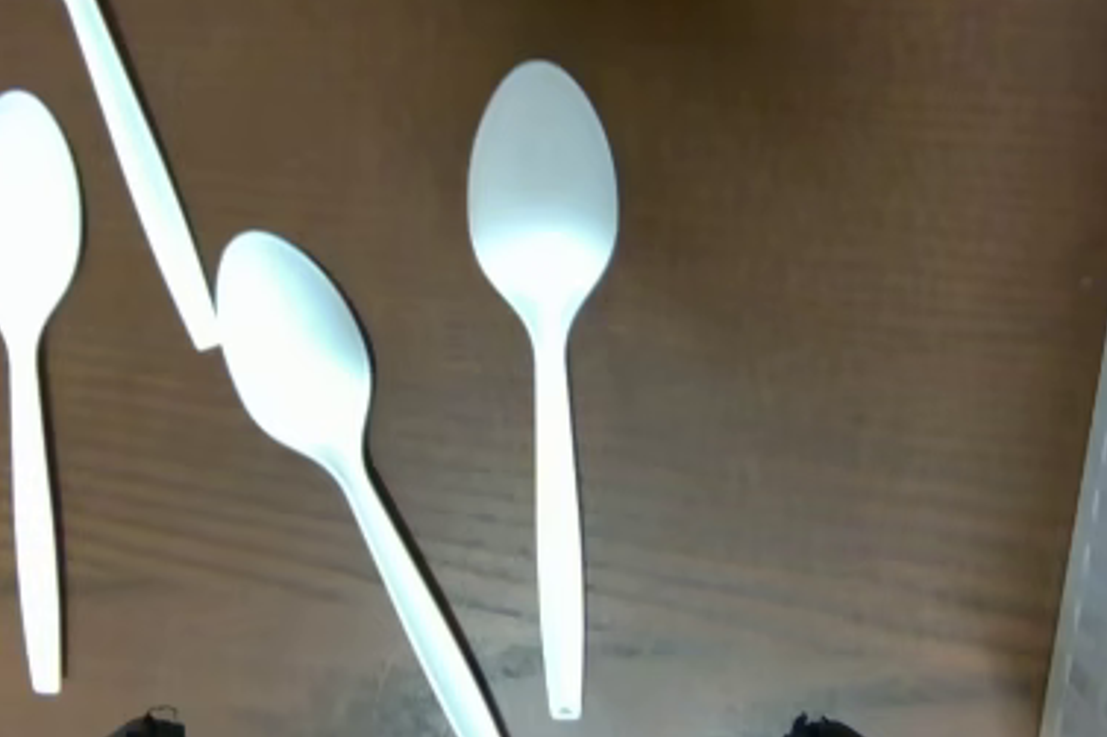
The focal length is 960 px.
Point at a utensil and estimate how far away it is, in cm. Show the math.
Position in the image: (541, 171)
Edge pixels: (532, 62), (579, 715)
Apparent size = sqrt((579 - 532)^2 + (715 - 62)^2) = 655 px
True size ≈ 17.0 cm
Distance from the camera = focal length * true size / apparent size = 960 * 17.0 / 655 = 24.9 cm
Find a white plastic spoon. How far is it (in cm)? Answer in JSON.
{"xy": [19, 192], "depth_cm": 25.9}
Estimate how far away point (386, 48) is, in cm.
24.2
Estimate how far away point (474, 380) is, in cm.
25.0
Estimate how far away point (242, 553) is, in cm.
26.5
